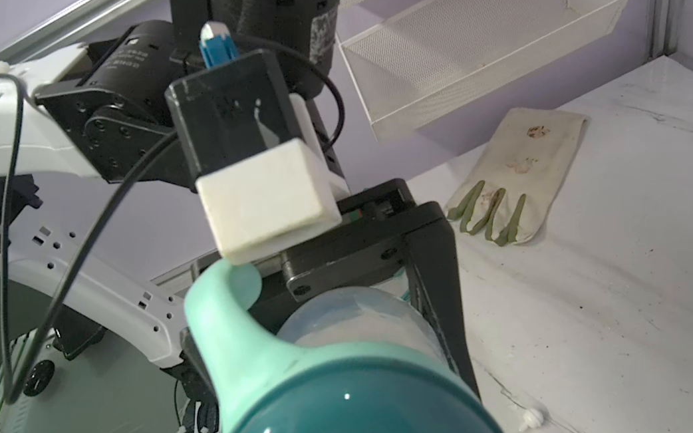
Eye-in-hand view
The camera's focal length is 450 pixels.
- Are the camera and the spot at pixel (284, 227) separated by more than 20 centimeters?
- no
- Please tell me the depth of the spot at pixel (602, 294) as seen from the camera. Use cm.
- 49.3 centimeters
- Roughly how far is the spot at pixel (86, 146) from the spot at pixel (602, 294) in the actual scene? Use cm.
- 50.8 centimeters
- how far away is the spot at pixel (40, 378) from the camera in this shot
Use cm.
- 77.7 centimeters
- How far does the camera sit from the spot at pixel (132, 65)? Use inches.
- 9.7 inches
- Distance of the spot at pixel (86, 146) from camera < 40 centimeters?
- yes
